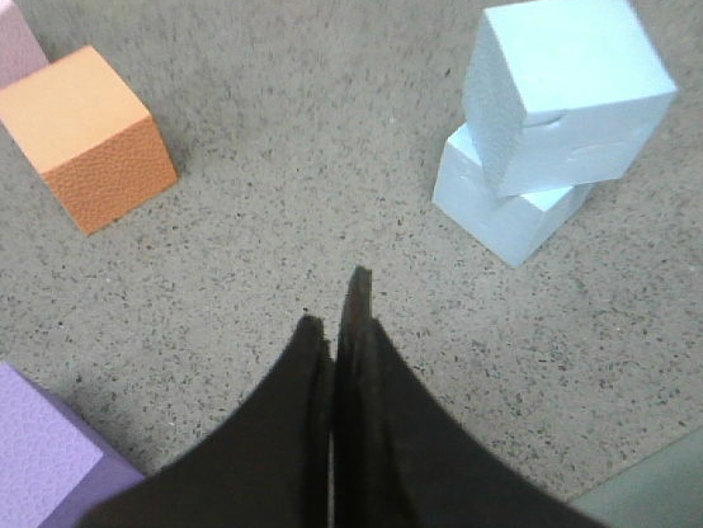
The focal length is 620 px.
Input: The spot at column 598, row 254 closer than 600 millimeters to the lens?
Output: Yes.
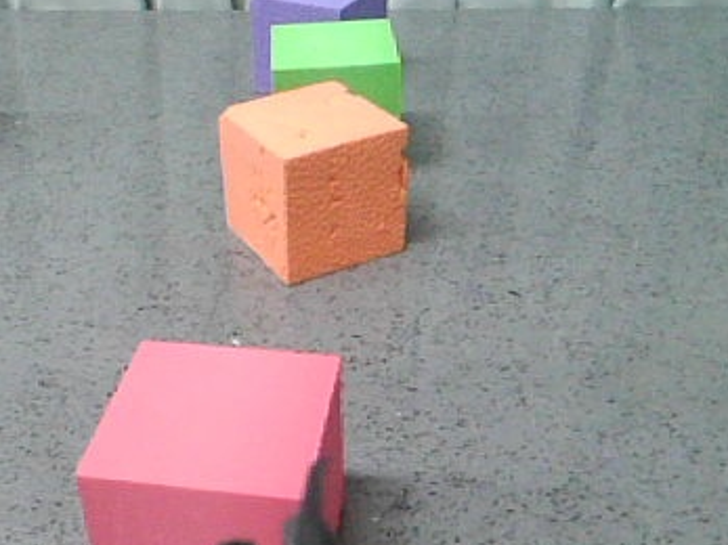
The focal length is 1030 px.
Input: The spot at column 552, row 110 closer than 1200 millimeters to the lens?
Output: Yes.
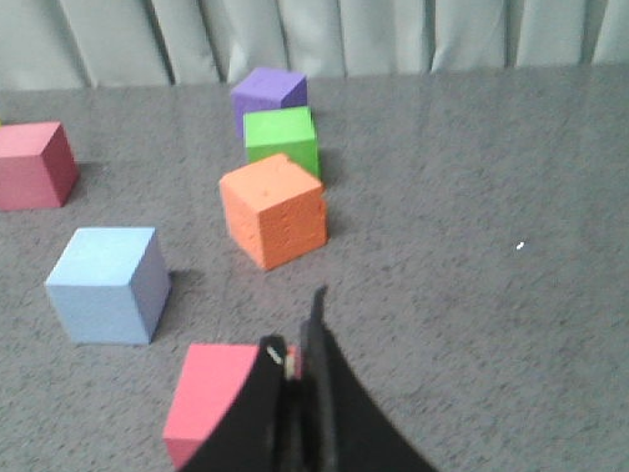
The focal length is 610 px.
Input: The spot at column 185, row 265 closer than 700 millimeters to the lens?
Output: Yes.
